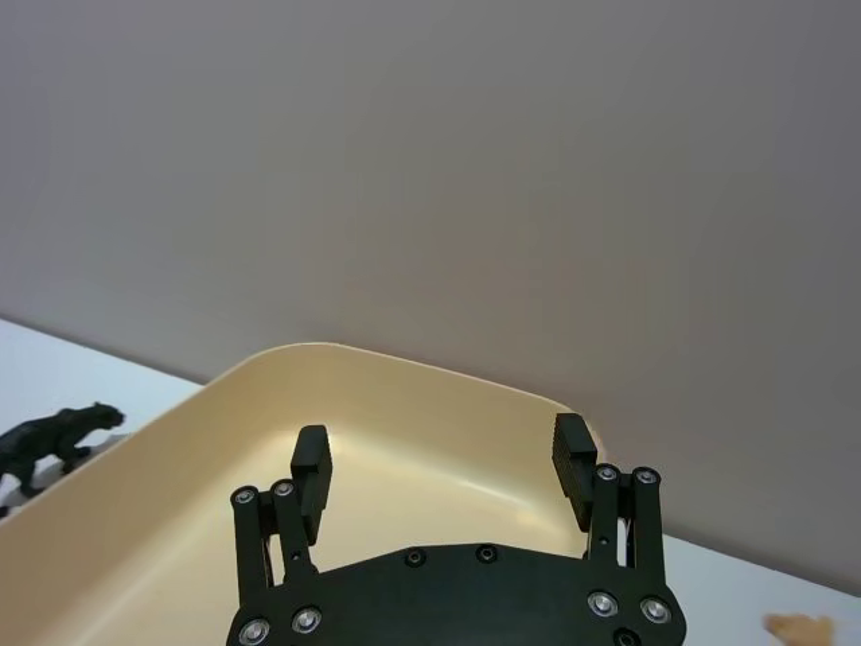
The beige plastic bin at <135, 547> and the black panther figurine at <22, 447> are 107 millimetres apart.
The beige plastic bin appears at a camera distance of 306 millimetres.
